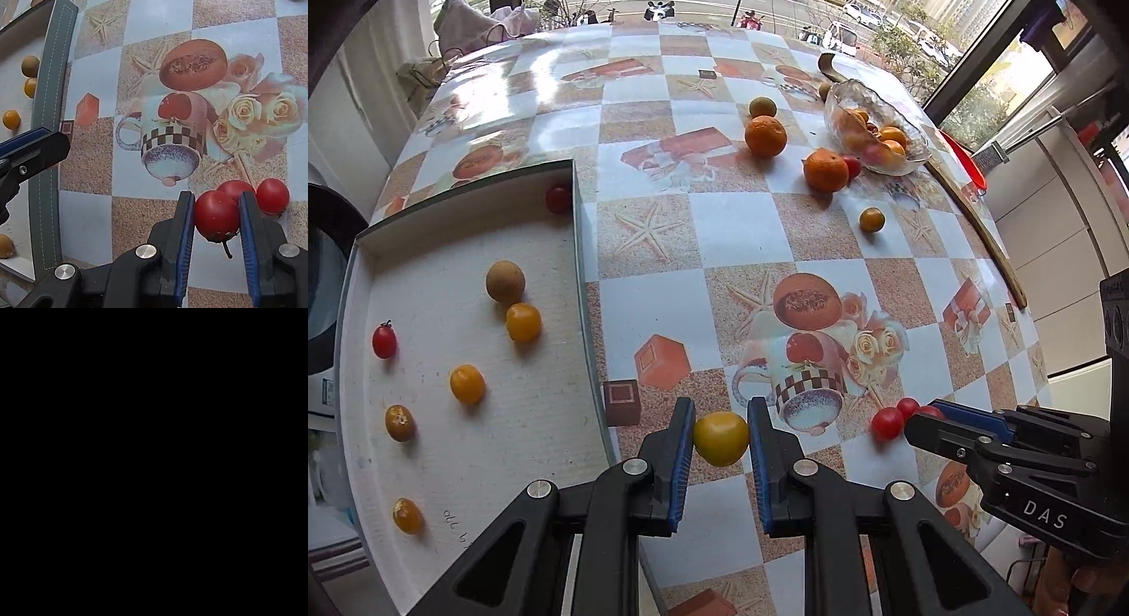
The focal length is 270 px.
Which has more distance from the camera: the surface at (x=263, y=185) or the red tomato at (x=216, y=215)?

surface at (x=263, y=185)

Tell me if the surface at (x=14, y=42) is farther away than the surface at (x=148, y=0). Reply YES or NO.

YES.

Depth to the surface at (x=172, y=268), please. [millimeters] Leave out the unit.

74

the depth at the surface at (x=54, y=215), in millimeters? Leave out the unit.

236

